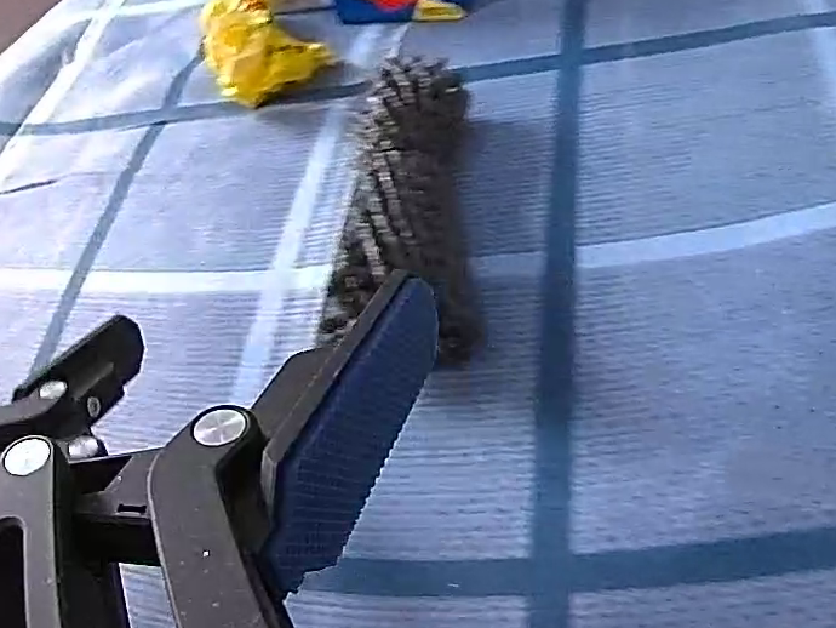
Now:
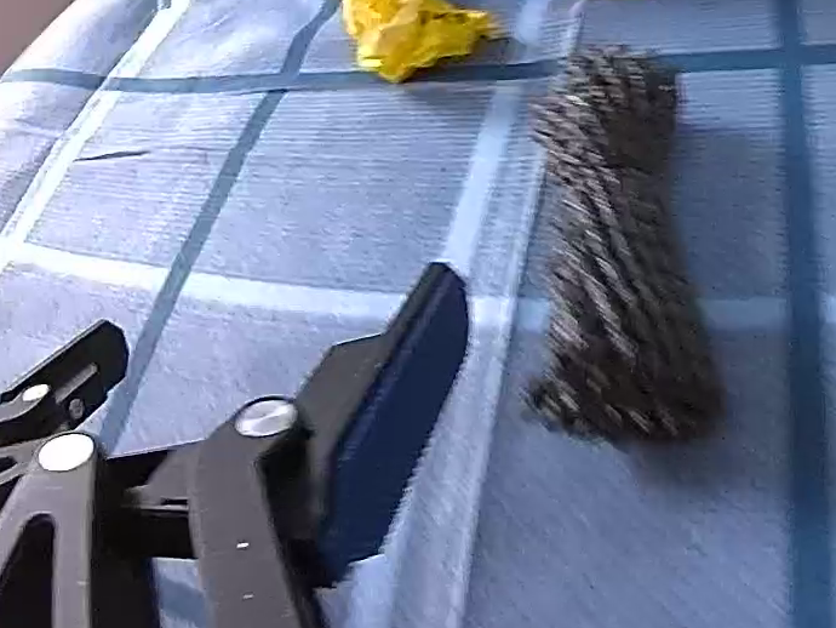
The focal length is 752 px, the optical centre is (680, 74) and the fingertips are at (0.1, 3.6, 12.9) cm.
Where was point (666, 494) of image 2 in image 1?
[436, 410]
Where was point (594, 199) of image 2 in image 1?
[379, 176]
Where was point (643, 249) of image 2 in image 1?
[415, 212]
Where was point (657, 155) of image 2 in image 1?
[444, 144]
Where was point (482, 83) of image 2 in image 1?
[321, 102]
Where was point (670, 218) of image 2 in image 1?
[452, 194]
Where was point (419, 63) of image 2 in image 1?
[268, 88]
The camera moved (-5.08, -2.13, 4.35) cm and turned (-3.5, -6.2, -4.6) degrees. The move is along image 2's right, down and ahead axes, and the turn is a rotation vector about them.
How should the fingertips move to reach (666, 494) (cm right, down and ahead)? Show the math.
In image 1: (436, 410)
Lens distortion: large, but it mostly cancels out here
Corrected for the turn = (436, 410) rotated by (3.5, 6.2, 4.6) degrees = (505, 331)
Disparity in y = 331 - 494 = -163 px
Pixels from centre = 331 - 74 = 257 px
Depth = (focal length × move down - pixels from centre × move ahead) / disparity = (752 × (-2.13) - 257 × 4.35) / (-163) = (-1601.76 - 1117.95) / (-163) = -2719.71 / (-163) = 16.7 cm
Right of the camera ≈ -0.3 cm
Down from the camera ≈ 10.5 cm
Offset = (right, down, depth) - fingertips = (-0.3, 10.5, 16.7) - (0.1, 3.6, 12.9) = (-0.4, 6.9, 3.8) cm
Between the fingers? no
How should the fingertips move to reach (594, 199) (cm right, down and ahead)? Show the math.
In image 1: (379, 176)
Lens distortion: too large to triangulate
Depth ≈ 19.5 cm
Right of the camera = (x - centre x) × depth / focal length = (594 - 680) × 19.5 / 752 = -2.2 cm
Down from the camera = (y - centre y) × depth / focal length = (199 - 74) × 19.5 / 752 = 3.2 cm
Offset = (right, down, depth) - fingertips = (-2.2, 3.2, 19.5) - (0.1, 3.6, 12.9) = (-2.3, -0.4, 6.6) cm
Between the fingers? no
